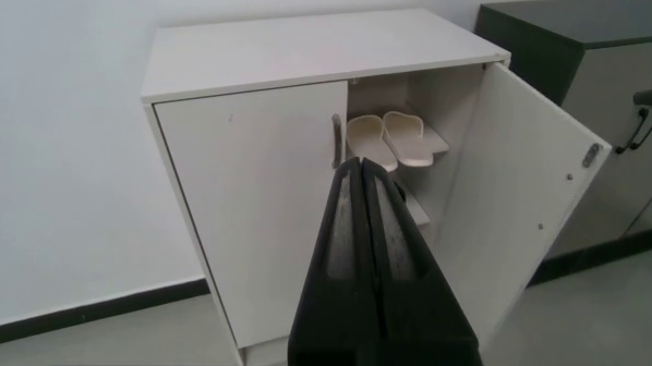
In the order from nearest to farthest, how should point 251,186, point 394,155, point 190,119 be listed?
point 190,119 → point 251,186 → point 394,155

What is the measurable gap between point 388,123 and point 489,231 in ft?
0.78

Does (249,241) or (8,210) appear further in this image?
(8,210)

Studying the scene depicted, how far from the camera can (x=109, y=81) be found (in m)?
0.56

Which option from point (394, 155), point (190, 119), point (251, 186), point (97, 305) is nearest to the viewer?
point (190, 119)

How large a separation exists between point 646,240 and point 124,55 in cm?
139.6

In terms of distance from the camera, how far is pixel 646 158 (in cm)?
72.7

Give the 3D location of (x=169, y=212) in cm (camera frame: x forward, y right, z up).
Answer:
(75.0, -32.7, -6.3)

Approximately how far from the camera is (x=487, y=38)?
0.65m

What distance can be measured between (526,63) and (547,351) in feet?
2.28

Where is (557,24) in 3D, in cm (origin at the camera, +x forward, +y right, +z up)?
(55.7, 36.8, 25.2)

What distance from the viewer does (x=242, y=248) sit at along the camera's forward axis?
1.714 feet

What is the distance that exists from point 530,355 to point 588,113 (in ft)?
1.96

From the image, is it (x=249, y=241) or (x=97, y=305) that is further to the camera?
(x=97, y=305)

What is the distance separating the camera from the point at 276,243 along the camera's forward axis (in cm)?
54.1

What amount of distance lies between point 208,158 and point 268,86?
10.9cm

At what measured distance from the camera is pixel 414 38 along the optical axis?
0.48 metres

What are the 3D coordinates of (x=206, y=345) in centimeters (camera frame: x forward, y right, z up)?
(83.4, -28.0, -38.3)

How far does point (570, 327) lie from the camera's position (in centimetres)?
89.3

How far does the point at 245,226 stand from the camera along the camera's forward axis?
49.7 cm

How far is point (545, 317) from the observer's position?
907 millimetres

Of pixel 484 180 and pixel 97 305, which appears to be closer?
pixel 484 180

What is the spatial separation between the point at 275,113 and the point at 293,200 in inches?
5.48
